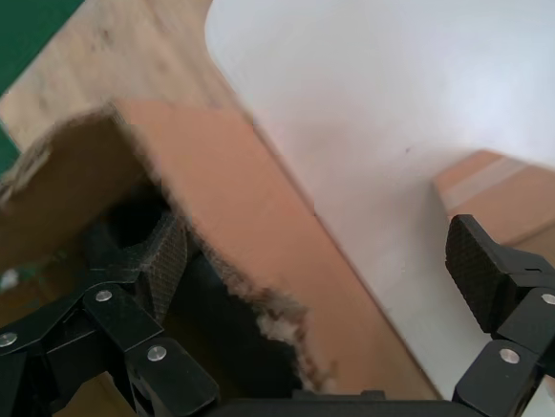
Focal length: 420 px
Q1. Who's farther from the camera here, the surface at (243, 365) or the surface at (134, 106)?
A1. the surface at (243, 365)

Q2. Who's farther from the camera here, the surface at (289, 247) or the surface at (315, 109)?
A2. the surface at (315, 109)

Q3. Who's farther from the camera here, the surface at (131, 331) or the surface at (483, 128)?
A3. the surface at (483, 128)

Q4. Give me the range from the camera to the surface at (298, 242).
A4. 33.8 cm

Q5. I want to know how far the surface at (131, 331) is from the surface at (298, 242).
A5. 24.8 cm

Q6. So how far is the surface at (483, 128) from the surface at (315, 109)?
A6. 15.0 cm

